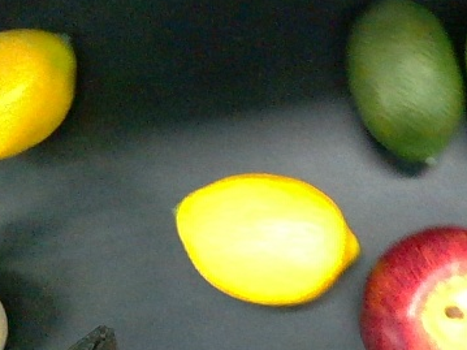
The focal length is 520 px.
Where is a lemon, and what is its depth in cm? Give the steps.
Position in the image: (264, 240)
Edges: (198, 272), (336, 204)
Apparent size = √((336 - 198)² + (272 - 204)²) = 154 px
Physical size ≈ 7.7 cm
Distance = focal length · physical size / apparent size = 520 · 7.7 / 154 = 26.0 cm
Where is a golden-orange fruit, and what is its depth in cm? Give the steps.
Position in the image: (4, 90)
Edges: (5, 31), (5, 158)
Apparent size = 158 - 31 = 127 px
Physical size ≈ 7.0 cm
Distance = focal length · physical size / apparent size = 520 · 7.0 / 127 = 28.7 cm
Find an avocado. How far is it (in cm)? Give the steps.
Position in the image: (403, 77)
Edges: (378, 1), (431, 159)
Apparent size = √((431 - 378)² + (159 - 1)²) = 167 px
Physical size ≈ 8.5 cm
Distance = focal length · physical size / apparent size = 520 · 8.5 / 167 = 26.5 cm
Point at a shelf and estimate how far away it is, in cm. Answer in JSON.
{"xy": [112, 219], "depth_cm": 30.9}
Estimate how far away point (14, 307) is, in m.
0.314
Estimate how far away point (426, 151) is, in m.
0.258
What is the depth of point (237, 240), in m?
0.251
